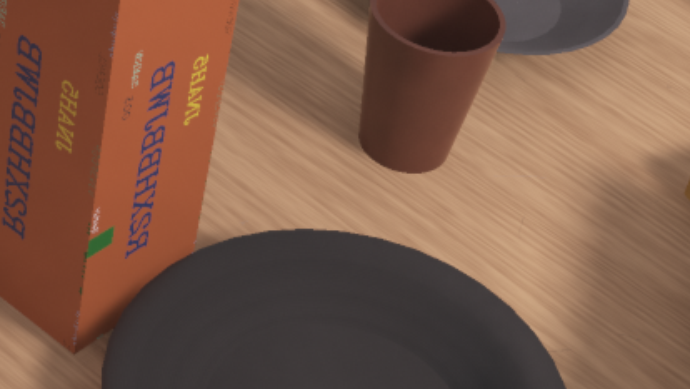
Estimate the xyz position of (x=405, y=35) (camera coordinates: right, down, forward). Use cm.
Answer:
(3.0, -7.8, 90.8)

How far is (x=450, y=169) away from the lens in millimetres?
914

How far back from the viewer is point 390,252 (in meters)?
0.832

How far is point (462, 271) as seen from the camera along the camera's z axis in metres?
0.861

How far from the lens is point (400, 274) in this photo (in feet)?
2.716

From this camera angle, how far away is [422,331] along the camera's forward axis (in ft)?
2.675

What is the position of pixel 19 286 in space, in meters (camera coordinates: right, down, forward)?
(-0.135, 0.038, 0.783)

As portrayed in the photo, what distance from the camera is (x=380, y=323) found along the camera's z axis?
81.7 cm

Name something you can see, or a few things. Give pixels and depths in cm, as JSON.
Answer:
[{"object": "cup", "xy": [417, 79], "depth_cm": 85.8}]

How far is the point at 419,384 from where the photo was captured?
79.7 centimetres

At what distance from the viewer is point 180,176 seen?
76.6 cm
